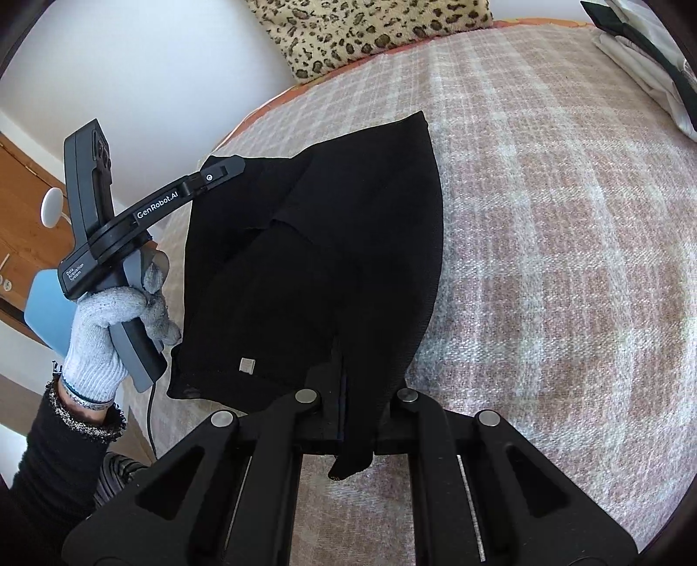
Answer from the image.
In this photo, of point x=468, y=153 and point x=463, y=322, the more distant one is point x=468, y=153.
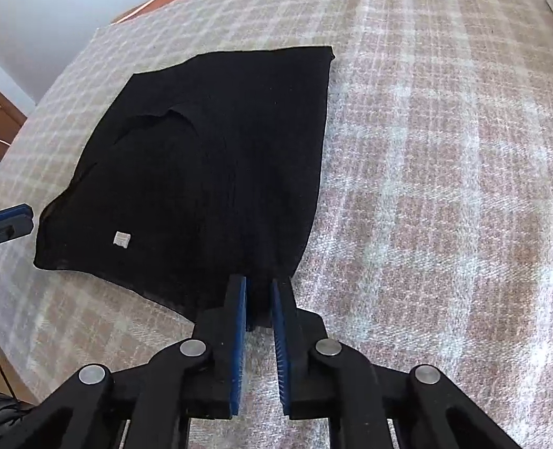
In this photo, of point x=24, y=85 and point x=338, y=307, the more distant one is point x=24, y=85.
